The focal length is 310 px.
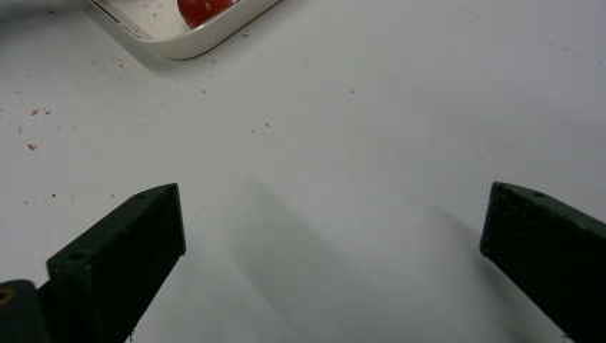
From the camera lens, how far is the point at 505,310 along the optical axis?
0.303ft

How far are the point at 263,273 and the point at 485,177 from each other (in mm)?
88

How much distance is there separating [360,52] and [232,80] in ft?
0.226

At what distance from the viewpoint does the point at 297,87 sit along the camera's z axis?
0.505ft

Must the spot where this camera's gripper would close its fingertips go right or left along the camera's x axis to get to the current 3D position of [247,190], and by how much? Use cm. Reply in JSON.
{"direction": "left", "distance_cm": 3.1}

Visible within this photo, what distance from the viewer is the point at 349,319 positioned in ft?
0.321

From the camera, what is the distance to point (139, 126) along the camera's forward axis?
0.518ft

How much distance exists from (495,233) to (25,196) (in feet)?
0.633

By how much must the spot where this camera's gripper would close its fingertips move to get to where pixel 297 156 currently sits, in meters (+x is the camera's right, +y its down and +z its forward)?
(-0.011, -0.013, 0.021)

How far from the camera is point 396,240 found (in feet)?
0.355

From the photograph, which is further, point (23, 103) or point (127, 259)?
point (23, 103)

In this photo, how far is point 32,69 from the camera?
201mm

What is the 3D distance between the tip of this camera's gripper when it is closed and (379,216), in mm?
22

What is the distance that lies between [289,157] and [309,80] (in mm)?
46

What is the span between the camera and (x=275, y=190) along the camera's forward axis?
0.126 m

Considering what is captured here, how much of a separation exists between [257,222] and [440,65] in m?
0.112

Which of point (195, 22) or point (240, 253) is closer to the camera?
point (240, 253)

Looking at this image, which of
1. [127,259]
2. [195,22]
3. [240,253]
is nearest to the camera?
[127,259]

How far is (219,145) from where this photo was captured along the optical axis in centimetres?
14.3

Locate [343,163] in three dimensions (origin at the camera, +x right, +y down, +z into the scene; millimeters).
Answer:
(17, -3, 127)

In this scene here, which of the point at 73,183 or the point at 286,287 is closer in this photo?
the point at 286,287

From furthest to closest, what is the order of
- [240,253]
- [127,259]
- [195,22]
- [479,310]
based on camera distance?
[195,22]
[240,253]
[479,310]
[127,259]

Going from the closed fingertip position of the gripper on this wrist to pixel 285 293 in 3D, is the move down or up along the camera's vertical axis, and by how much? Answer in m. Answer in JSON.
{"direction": "down", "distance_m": 0.035}

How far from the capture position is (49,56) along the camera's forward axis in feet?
0.675

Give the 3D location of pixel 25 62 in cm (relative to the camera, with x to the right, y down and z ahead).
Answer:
(-18.5, -7.3, 20.6)

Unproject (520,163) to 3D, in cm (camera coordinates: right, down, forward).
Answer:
(8.2, -0.3, 11.5)

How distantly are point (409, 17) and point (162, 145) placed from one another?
0.145 meters
